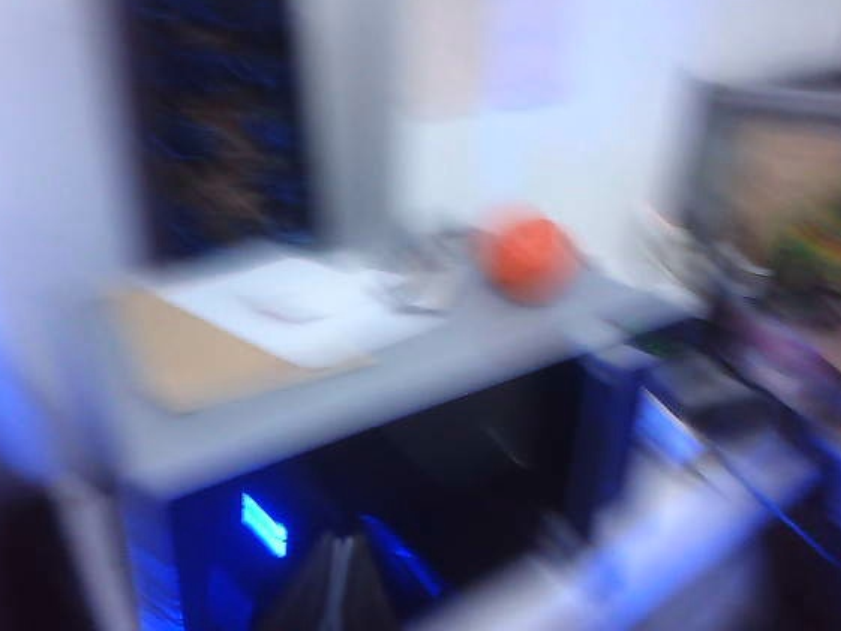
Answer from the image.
What direction, left or right, puts the gripper in line with the tan sheet @ [194, 352]? Format: JSON
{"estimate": "left"}
What distance lies between the microwave @ [365, 375] and the tips of the gripper (centimetres)? No need to be exact. Format: JSON
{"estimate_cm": 38}
